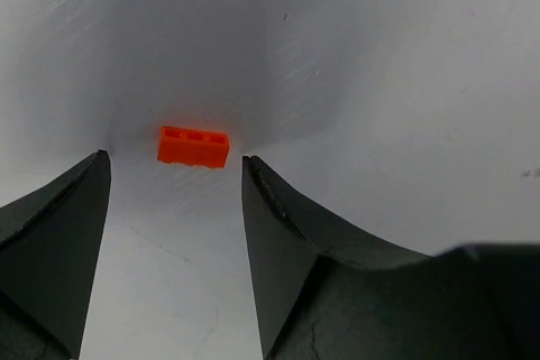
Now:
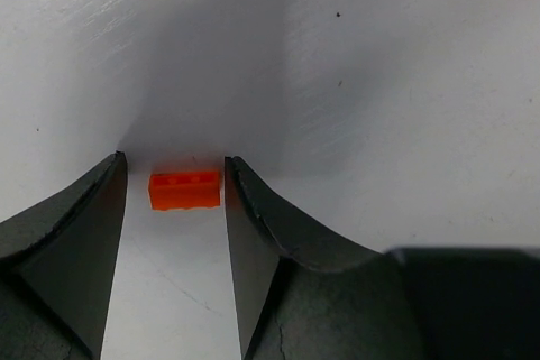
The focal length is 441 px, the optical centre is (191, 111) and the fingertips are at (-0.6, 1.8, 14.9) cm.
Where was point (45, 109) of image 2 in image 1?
out of view
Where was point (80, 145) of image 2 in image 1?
[38, 110]
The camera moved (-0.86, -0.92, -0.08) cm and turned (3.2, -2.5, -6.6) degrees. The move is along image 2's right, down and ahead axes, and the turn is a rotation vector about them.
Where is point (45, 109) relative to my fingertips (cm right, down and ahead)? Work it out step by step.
Same point in image 1: out of view, so can't triangulate
Depth ≈ 14.4 cm
Right of the camera = (x - centre x) * depth / focal length = (45 - 191) * 14.4 / 441 = -4.8 cm
Down from the camera = (y - centre y) * depth / focal length = (109 - 111) * 14.4 / 441 = -0.1 cm
From the fingertips = (right, down, depth) - fingertips = (-4.8, -0.1, 14.4) - (-0.6, 1.8, 14.9) = (-4.2, -1.9, -0.5) cm
If I closed now, would that point be between the fingertips? maybe
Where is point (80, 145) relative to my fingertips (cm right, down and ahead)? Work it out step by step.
Same point in image 1: (38, 110)
Lens distortion: small
Without the rotation = (38, 110) rotated by (-3.2, 2.5, 6.6) degrees = (59, 118)
Disparity in y = 118 - 145 = -27 px
Pixels from centre = 118 - 111 = 7 px
Depth = (focal length * move down - pixels from centre * move ahead) / disparity = (441 * (-0.92) - 7 * (-0.08)) / (-27) = (-405.72 - (-0.56)) / (-27) = -405.16 / (-27) = 15.0 cm
Right of the camera = (x - centre x) * depth / focal length = (80 - 191) * 15.0 / 441 = -3.8 cm
Down from the camera = (y - centre y) * depth / focal length = (145 - 111) * 15.0 / 441 = 1.2 cm
From the fingertips = (right, down, depth) - fingertips = (-3.8, 1.2, 15.0) - (-0.6, 1.8, 14.9) = (-3.2, -0.6, 0.1) cm
If I closed now, would that point be between the fingertips? maybe
